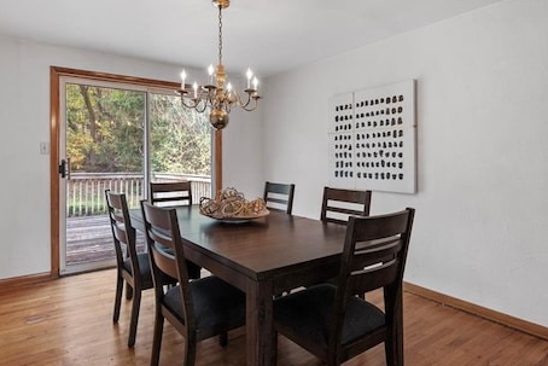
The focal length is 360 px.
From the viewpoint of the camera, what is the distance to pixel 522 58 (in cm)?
248

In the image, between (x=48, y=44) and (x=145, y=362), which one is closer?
(x=145, y=362)

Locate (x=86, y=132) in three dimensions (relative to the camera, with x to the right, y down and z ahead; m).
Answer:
(-1.93, -0.52, 3.51)

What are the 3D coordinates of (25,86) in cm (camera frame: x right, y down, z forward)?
(-230, -89, 310)

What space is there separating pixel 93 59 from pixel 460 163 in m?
3.48

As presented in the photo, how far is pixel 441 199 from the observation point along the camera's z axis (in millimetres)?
2997

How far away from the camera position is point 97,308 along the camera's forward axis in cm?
272

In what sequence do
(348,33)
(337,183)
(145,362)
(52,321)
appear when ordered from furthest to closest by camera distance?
1. (337,183)
2. (348,33)
3. (52,321)
4. (145,362)

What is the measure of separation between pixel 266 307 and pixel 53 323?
6.23ft

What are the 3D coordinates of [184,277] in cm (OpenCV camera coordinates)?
(-41, 41, 161)

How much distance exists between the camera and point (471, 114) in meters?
2.76

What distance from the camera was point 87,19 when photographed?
2632mm

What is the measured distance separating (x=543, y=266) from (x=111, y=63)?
3998mm

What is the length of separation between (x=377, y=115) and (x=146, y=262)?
235cm

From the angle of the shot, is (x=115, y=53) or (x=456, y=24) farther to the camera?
(x=115, y=53)

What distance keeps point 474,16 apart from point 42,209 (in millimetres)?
3995

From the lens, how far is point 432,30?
294cm

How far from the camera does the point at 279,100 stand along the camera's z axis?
4528 millimetres

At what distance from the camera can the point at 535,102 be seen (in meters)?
2.43

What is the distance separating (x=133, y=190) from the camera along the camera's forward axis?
153 inches

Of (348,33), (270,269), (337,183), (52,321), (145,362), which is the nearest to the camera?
(270,269)

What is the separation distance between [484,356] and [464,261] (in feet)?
2.61

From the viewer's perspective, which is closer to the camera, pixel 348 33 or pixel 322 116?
pixel 348 33
